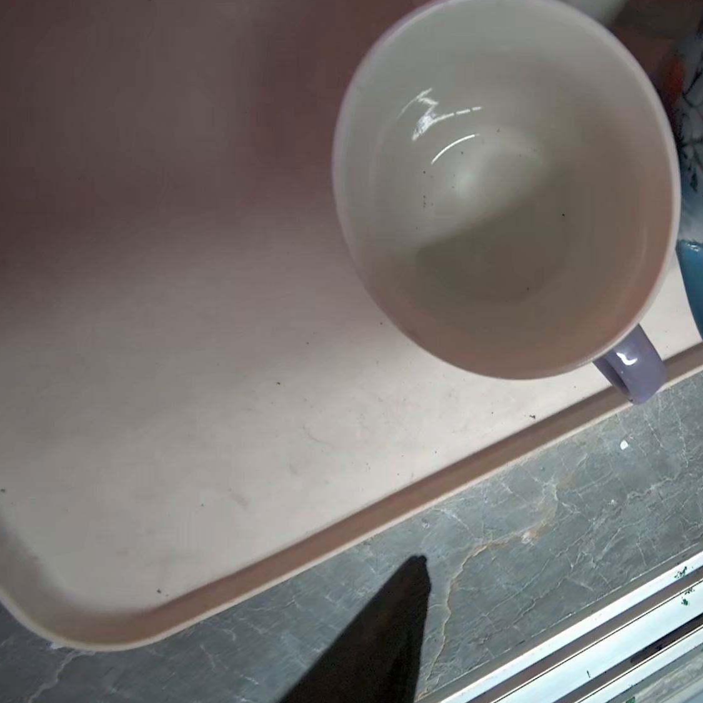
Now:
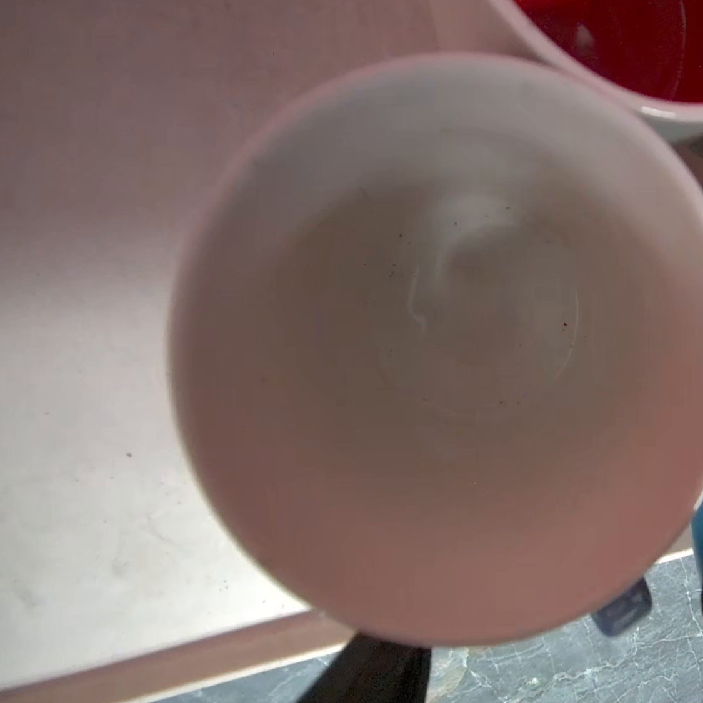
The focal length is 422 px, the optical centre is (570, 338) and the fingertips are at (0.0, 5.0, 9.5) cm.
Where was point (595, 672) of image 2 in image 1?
[658, 486]
